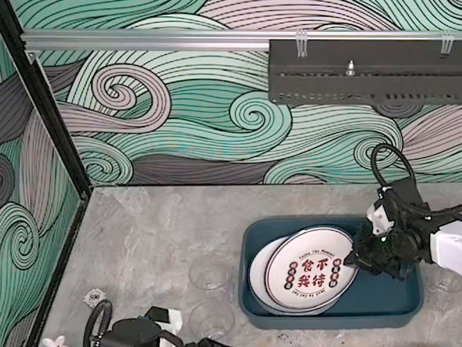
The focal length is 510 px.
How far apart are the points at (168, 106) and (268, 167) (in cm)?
27.5
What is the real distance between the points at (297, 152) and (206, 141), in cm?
21.6
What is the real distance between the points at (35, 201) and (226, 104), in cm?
45.6
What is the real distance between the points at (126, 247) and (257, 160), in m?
0.36
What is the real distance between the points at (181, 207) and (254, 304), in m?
0.34
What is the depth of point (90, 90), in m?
1.09
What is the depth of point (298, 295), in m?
0.98
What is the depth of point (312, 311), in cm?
94.9
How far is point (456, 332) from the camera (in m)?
1.00
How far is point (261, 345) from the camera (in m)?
0.97
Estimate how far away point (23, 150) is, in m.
1.03
